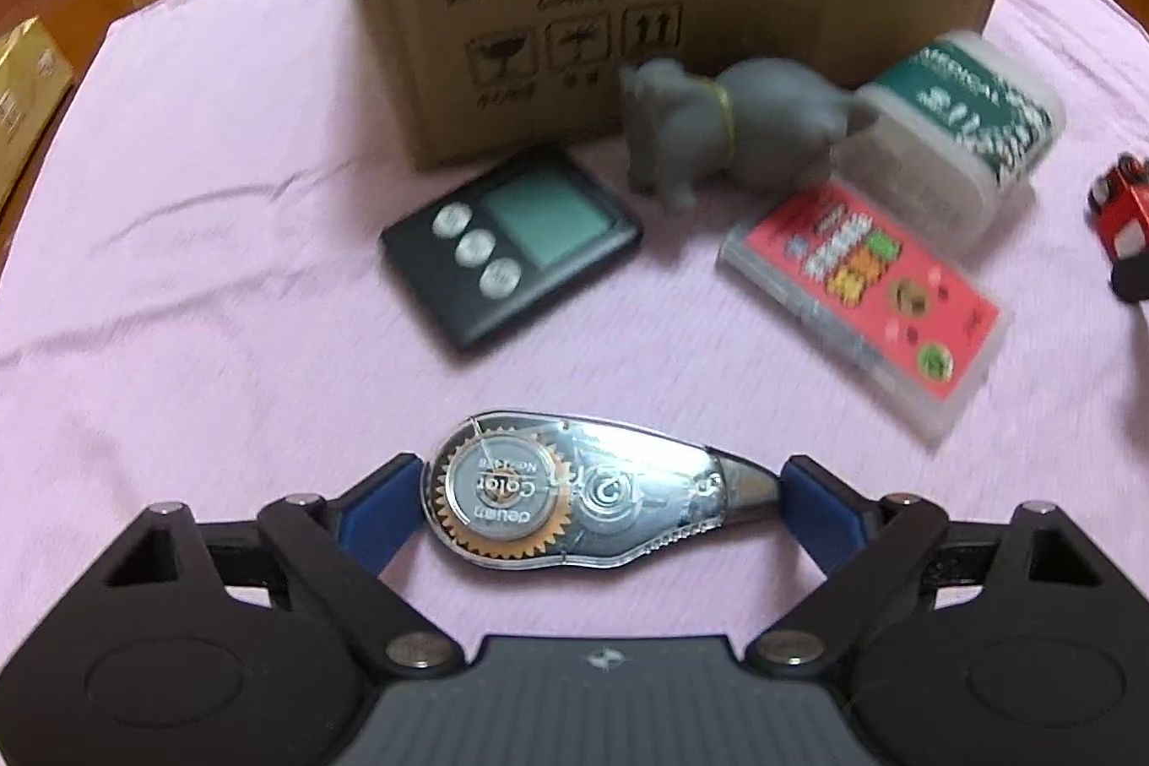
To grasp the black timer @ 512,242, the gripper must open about 7 centimeters.
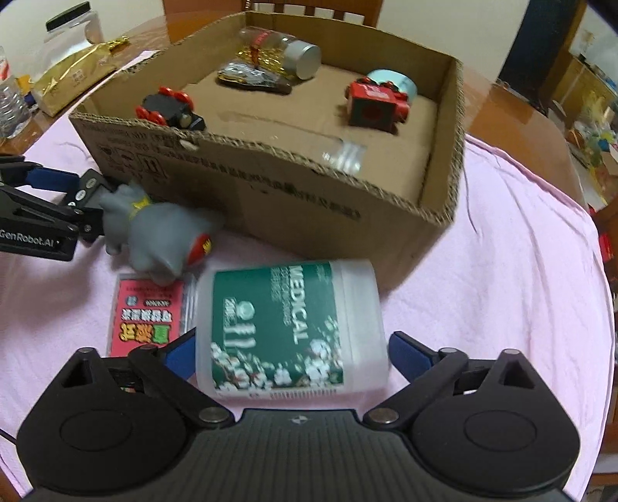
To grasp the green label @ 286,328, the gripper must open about 5 centimeters.
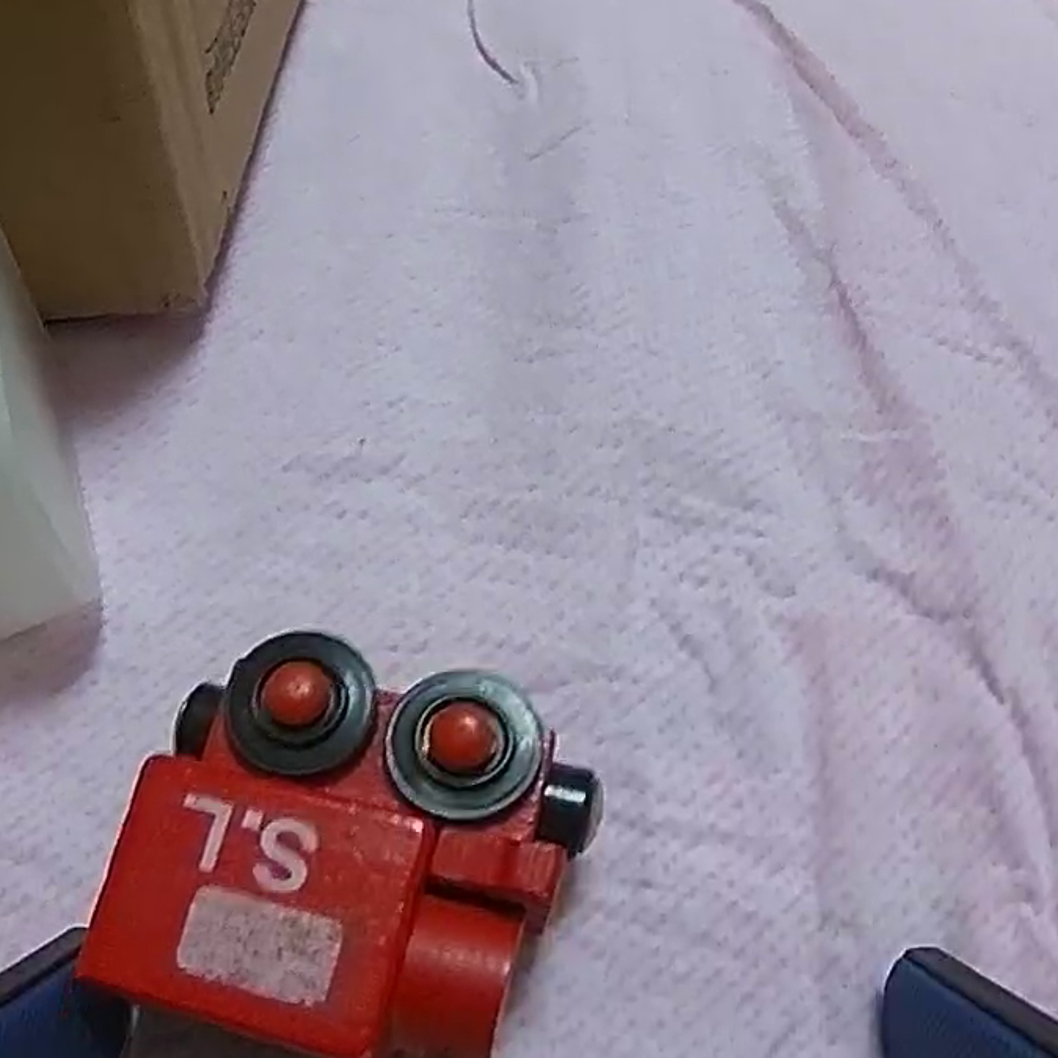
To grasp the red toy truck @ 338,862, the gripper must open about 5 centimeters.
